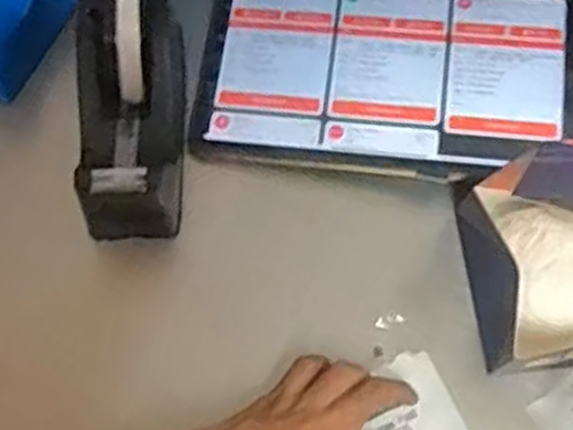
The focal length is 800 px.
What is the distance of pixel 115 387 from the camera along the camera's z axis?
0.500 m

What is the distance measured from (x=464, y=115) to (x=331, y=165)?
9.3 cm

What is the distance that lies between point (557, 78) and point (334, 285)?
0.648 feet

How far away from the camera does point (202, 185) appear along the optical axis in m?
0.531

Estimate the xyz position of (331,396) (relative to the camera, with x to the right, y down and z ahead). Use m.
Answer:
(0.025, 0.101, 0.456)

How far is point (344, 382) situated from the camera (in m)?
0.462

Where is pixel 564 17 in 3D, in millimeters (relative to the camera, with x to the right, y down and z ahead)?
(186, -133, 524)

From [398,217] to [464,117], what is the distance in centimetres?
7.9

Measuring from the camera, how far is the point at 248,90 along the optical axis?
537mm

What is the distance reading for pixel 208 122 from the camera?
0.530 m

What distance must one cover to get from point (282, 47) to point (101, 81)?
5.22 inches

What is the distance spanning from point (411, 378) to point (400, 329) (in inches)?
1.22

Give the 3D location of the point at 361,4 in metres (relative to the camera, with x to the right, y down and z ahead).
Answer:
(0.053, -0.146, 0.544)

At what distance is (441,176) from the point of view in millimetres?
511

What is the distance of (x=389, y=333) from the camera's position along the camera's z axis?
505 mm

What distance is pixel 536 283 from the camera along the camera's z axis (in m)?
0.479

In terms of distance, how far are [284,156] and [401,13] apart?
5.07 inches

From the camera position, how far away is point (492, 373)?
0.492 m
